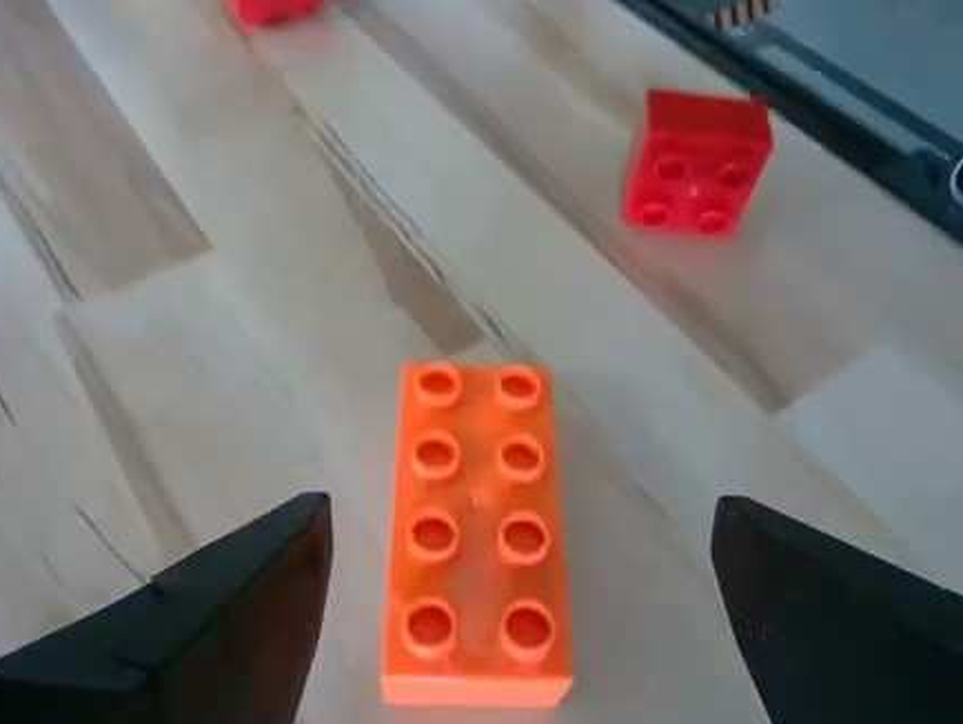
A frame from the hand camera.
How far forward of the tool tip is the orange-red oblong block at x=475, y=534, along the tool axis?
1.5 centimeters ahead.
